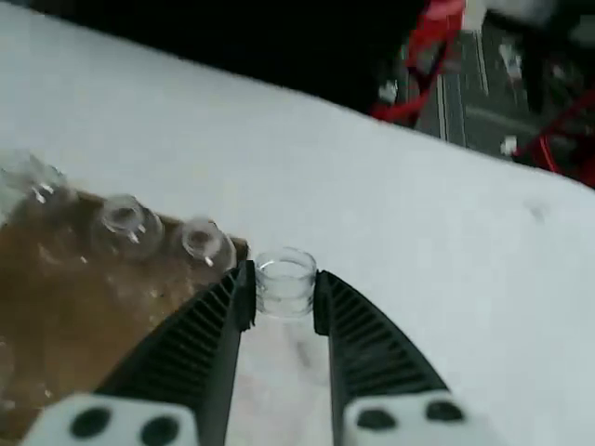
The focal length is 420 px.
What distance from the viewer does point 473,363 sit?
35.1 cm

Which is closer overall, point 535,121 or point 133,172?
point 133,172

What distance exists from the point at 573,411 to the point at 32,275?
0.435 metres

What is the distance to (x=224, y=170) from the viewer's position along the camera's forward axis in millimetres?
385

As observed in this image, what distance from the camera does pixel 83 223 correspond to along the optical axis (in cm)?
31.5

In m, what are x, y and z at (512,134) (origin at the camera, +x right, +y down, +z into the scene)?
(0.798, -0.342, 1.613)

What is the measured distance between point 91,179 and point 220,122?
12.9 centimetres

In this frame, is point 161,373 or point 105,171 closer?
point 161,373

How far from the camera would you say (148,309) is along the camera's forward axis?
0.985 feet

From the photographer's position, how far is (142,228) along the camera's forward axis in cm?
24.2

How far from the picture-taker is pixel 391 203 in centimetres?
41.2

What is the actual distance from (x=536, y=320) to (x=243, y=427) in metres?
0.278

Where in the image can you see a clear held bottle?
(284, 277)

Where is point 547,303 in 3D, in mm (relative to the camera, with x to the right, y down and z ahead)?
(230, 76, 399)

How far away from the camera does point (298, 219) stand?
0.380 metres

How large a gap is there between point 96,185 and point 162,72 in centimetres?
14.3

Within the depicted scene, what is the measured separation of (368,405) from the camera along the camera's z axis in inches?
3.05
